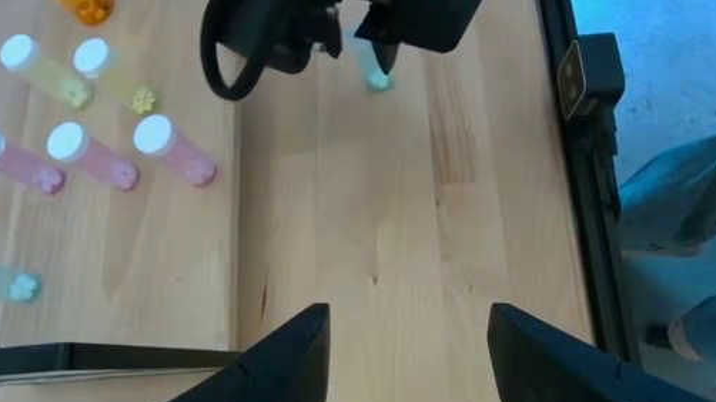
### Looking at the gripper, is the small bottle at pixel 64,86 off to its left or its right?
left

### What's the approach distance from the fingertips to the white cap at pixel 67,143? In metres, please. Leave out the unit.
0.210

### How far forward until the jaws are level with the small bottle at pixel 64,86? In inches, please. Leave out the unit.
11.8

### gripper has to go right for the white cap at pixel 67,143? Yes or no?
no

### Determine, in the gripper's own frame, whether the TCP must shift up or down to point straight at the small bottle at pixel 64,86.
up

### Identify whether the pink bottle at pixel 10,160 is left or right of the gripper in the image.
left

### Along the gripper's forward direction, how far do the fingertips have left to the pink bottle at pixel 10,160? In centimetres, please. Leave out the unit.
23.2

